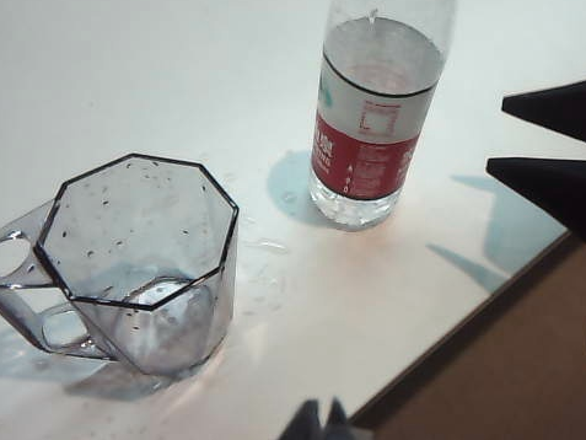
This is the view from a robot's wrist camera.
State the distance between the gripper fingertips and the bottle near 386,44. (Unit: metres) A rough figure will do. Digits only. 0.21
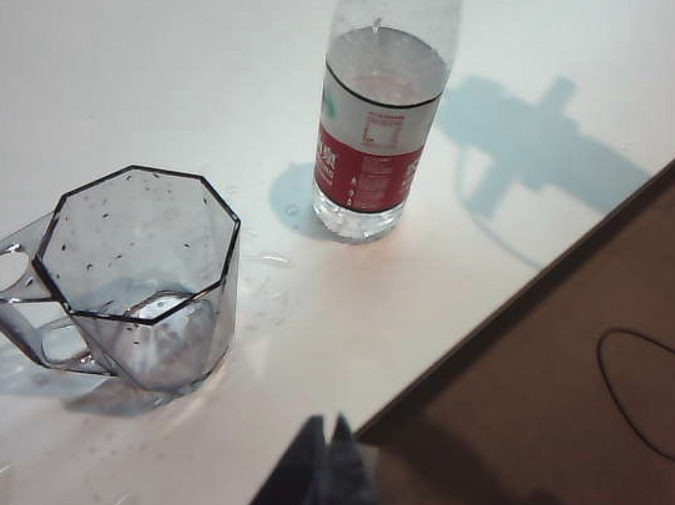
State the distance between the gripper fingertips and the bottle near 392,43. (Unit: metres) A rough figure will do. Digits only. 0.21
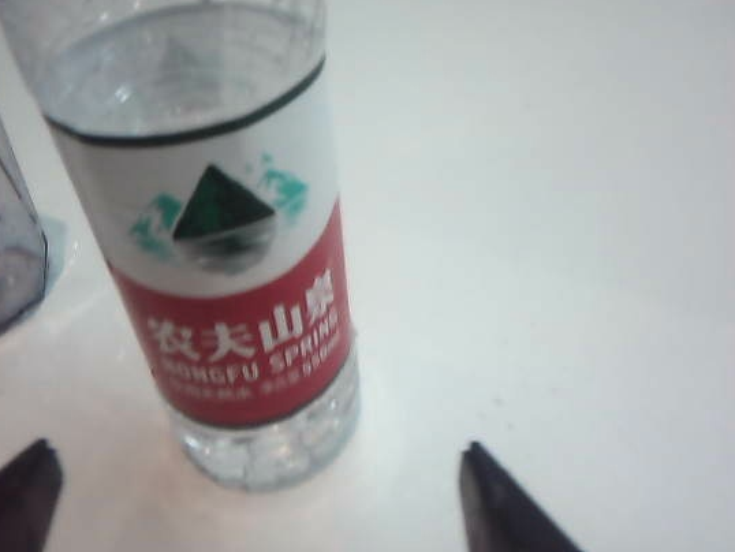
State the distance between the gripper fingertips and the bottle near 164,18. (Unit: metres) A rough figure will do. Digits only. 0.07
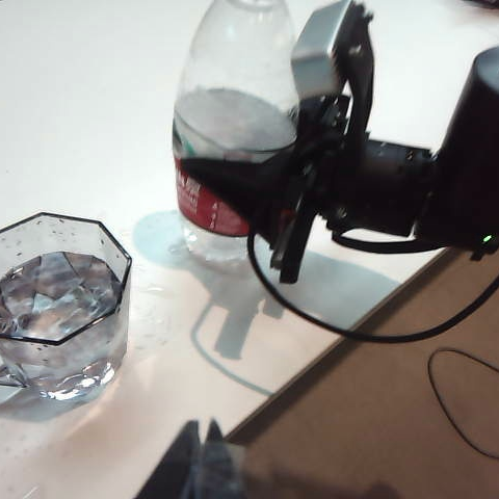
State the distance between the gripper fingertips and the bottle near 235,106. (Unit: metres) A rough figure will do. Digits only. 0.21
